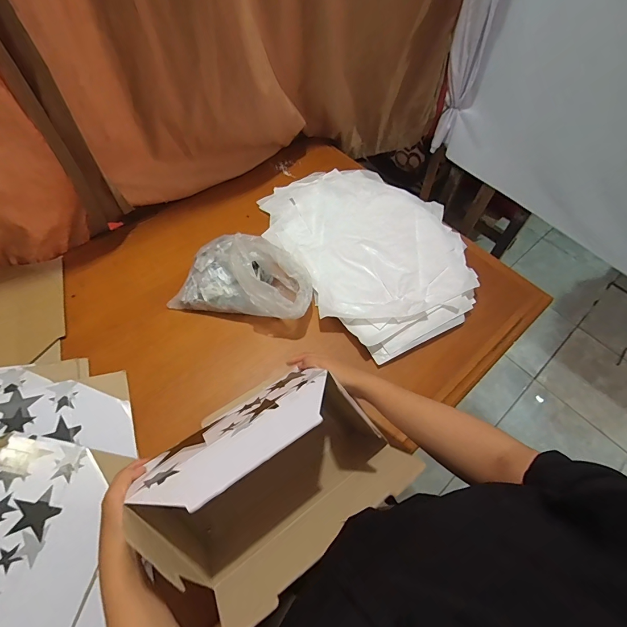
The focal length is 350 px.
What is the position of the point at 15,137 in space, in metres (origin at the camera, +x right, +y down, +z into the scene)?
(-0.476, -0.281, 0.560)

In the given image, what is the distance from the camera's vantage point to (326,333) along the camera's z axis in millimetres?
689

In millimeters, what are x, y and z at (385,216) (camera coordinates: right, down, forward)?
(172, -232, 836)

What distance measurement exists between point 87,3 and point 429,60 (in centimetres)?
82.4

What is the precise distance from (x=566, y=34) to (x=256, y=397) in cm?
101.6

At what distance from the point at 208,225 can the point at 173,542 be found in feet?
2.116

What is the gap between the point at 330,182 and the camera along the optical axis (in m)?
0.884

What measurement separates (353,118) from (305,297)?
0.639m

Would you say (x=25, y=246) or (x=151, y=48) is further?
(x=25, y=246)

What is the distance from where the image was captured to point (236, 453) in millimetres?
381

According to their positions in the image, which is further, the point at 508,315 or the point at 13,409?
the point at 508,315

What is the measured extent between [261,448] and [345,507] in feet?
0.498

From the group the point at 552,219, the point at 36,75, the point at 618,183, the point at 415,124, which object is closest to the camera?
the point at 36,75

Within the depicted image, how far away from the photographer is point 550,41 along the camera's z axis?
2.717 feet

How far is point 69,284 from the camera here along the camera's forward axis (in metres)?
0.726

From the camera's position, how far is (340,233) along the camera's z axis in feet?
2.670

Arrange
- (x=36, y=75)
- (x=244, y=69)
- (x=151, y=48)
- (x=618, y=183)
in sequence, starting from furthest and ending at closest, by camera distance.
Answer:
(x=618, y=183) → (x=244, y=69) → (x=151, y=48) → (x=36, y=75)

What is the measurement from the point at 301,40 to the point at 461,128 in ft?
1.693

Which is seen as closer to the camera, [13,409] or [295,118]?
[13,409]

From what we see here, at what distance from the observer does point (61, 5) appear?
1.678 ft

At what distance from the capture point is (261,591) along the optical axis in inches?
14.54

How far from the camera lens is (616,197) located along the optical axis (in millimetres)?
839

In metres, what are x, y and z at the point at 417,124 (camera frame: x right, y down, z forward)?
(0.341, -0.621, 1.150)
